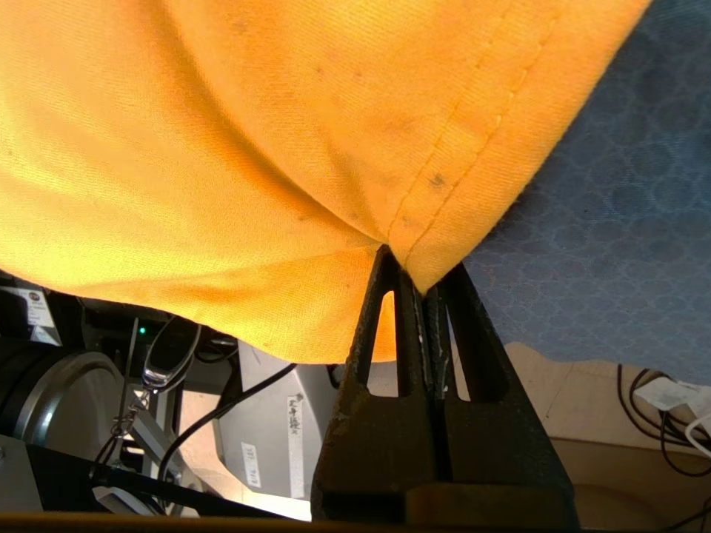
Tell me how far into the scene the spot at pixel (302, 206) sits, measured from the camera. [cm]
Around 13.2 centimetres.

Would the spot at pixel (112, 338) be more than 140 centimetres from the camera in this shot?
No

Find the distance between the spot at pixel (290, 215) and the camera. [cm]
Looks like 13.4 centimetres.

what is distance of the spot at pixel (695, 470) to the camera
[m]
Looks like 0.978 metres.

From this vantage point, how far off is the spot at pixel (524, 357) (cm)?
I'd estimate 88.8 centimetres.

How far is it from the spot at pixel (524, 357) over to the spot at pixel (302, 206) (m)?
approx 0.846 metres

